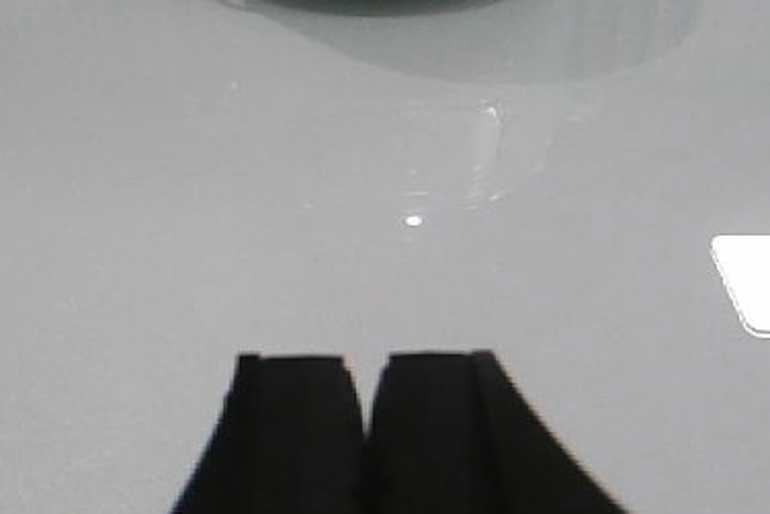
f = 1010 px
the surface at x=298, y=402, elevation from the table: 166 mm.
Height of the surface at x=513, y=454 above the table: 171 mm.
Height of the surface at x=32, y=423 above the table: 0 mm.
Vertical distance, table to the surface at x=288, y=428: 167 mm.
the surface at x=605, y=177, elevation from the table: 0 mm.
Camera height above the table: 245 mm.
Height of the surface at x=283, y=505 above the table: 171 mm.
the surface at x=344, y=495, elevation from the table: 168 mm.
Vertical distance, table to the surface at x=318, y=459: 168 mm.
